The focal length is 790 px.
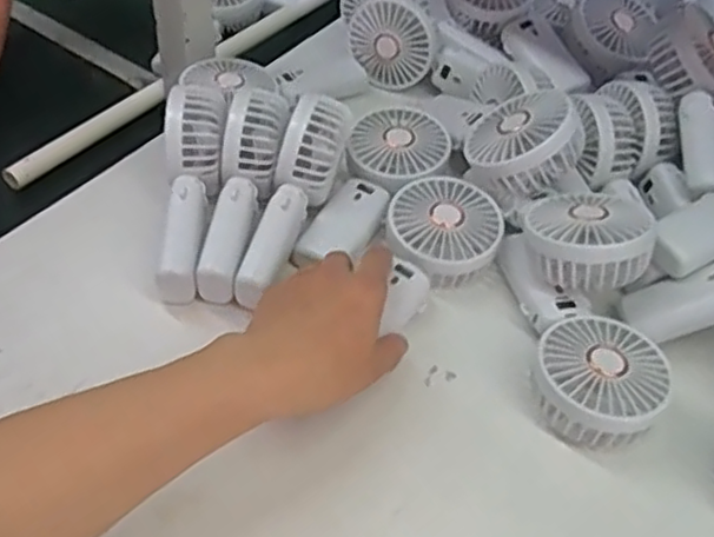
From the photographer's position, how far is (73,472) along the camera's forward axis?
0.361m

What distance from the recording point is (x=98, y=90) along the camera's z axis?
0.759 metres

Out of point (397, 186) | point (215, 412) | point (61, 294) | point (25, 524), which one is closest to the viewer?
point (25, 524)

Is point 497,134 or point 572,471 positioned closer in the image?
point 572,471

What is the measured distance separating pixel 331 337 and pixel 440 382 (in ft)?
0.427

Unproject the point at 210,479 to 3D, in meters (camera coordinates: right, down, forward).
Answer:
(-0.090, 0.129, 0.479)

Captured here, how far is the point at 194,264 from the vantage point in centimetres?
56.0

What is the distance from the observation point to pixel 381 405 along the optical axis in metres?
0.535

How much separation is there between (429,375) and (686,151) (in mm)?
284

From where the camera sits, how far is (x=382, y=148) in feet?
2.178

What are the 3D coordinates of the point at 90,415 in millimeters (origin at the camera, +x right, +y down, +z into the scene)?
(-131, 72, 384)

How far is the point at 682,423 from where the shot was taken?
1.807 ft

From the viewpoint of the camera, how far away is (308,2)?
3.049 feet

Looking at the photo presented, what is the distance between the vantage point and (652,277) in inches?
23.54

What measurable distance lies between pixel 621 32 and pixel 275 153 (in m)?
0.388

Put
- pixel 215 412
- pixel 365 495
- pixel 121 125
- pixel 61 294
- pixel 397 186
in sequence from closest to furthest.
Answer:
pixel 215 412 → pixel 365 495 → pixel 61 294 → pixel 397 186 → pixel 121 125

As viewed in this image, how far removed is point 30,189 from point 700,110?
0.564 meters

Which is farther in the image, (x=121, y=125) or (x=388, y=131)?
(x=121, y=125)

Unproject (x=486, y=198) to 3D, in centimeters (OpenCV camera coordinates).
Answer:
(10.1, -5.5, 62.0)

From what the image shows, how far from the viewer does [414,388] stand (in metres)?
0.549

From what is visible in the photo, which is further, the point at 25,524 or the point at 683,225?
the point at 683,225

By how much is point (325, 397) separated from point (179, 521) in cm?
11.4

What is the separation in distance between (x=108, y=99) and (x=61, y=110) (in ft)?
0.153
